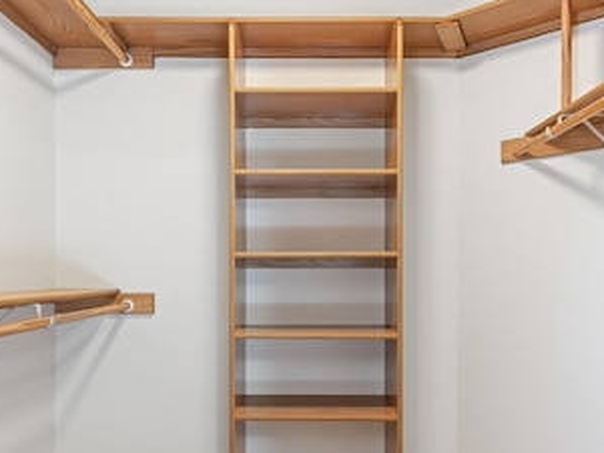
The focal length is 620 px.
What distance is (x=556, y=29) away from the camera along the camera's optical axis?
2404 mm

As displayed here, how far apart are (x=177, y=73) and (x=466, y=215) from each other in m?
1.39

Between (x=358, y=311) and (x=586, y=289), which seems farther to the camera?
(x=358, y=311)

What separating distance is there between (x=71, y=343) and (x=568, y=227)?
2.09m

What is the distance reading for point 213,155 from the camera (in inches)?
107

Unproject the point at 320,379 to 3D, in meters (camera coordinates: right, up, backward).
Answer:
(0.08, -0.67, -2.63)

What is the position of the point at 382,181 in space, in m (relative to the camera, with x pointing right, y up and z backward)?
(0.33, 0.18, -2.55)

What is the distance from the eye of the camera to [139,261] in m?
2.70

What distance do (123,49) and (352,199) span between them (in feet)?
3.77

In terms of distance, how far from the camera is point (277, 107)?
2579 mm

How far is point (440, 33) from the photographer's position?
2.50m

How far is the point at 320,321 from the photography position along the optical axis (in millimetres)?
2656

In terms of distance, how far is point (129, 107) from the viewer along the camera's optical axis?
275cm

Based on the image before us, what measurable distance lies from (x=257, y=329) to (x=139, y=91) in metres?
1.17

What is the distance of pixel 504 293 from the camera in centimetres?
248

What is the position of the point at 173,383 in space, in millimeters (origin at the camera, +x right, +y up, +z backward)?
(-560, -691, -2646)

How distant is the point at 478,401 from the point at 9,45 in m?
2.29

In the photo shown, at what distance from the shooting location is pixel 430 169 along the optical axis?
106 inches

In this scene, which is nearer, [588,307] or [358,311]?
[588,307]

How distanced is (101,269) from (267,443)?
1.05 metres
